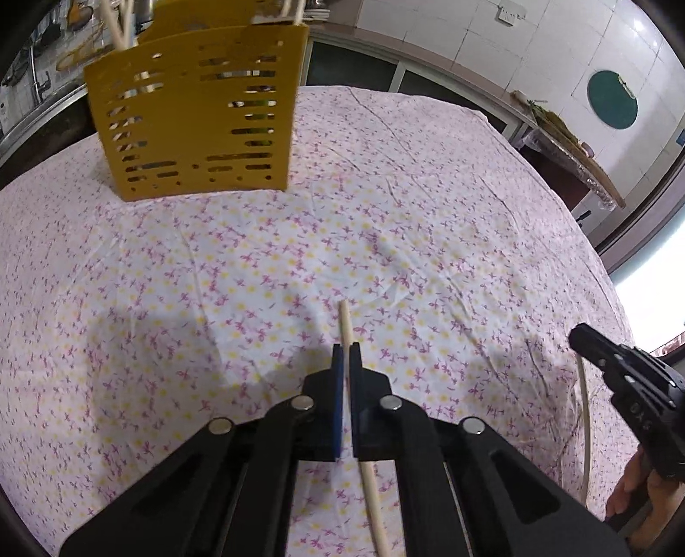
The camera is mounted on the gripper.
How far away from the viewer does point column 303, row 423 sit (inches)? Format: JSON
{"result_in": 2.7}
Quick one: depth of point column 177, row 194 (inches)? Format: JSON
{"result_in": 7.2}
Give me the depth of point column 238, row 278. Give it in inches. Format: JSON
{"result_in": 6.2}
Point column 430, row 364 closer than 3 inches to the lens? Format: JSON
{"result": false}
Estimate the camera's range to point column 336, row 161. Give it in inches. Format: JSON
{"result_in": 9.3}
